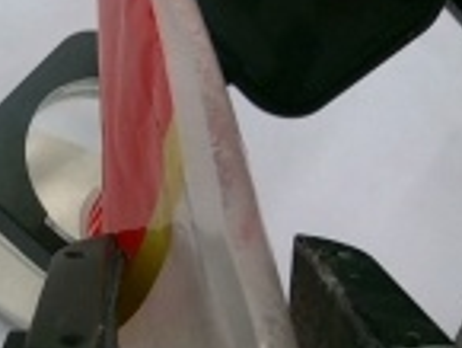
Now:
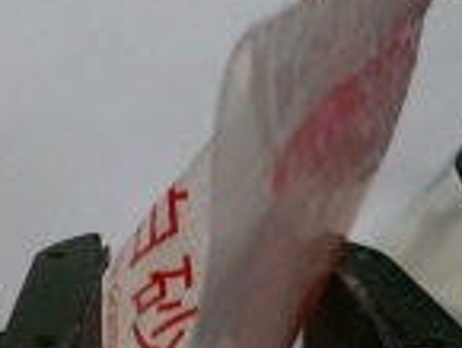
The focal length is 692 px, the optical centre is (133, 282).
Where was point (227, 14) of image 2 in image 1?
out of view
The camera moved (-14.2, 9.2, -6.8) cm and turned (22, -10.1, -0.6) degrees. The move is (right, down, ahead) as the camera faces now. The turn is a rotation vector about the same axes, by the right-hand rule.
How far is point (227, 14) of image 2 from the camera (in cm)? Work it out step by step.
Same point in image 1: out of view, so can't triangulate
Estimated depth ~ 41.3 cm
